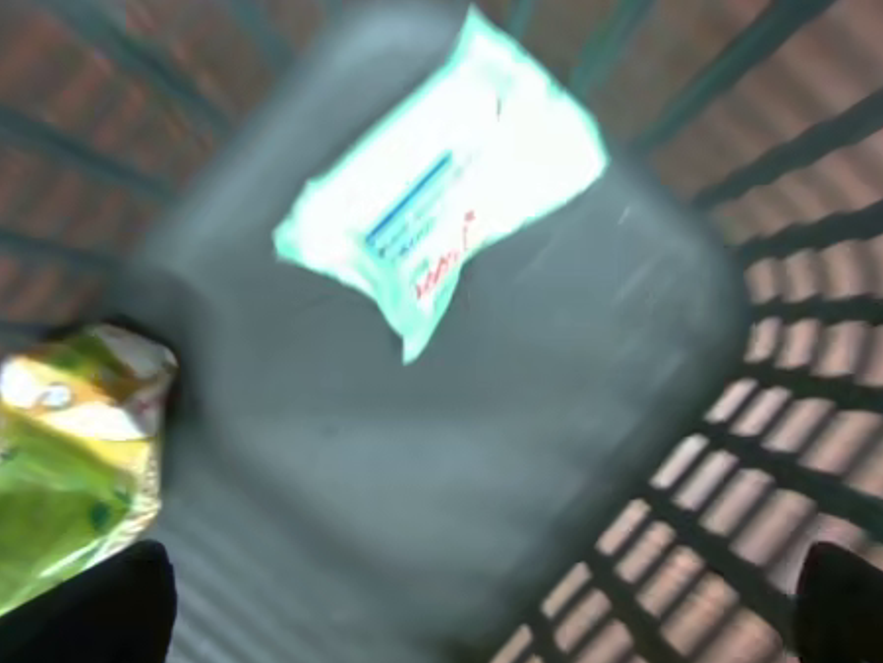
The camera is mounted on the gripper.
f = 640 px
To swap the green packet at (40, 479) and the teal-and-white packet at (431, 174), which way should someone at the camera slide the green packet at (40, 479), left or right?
right
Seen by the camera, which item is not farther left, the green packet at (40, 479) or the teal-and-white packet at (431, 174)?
the teal-and-white packet
